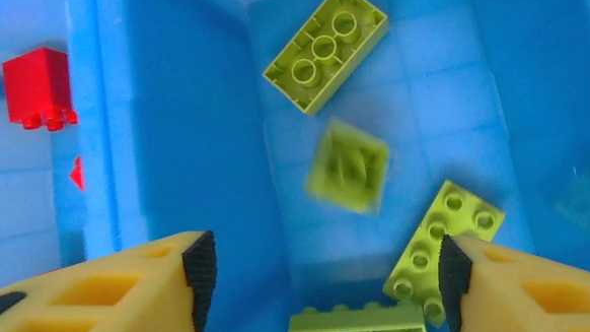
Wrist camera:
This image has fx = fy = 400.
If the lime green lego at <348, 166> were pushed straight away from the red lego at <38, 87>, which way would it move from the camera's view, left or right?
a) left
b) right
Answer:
b) right
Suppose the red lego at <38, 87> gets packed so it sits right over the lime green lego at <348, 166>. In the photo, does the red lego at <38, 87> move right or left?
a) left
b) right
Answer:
b) right
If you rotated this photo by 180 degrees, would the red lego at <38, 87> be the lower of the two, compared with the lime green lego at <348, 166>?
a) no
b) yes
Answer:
b) yes
